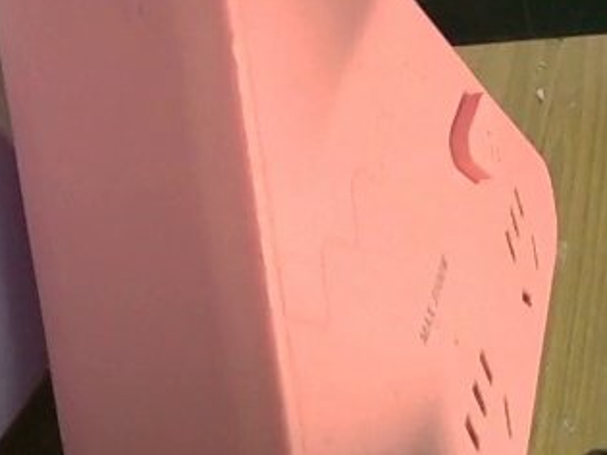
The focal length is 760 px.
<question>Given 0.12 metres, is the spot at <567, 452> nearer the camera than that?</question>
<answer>No</answer>
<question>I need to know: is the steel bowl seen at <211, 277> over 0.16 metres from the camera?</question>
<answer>Can't see any steel bowl</answer>
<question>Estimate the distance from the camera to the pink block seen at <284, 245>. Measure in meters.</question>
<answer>0.071 metres</answer>
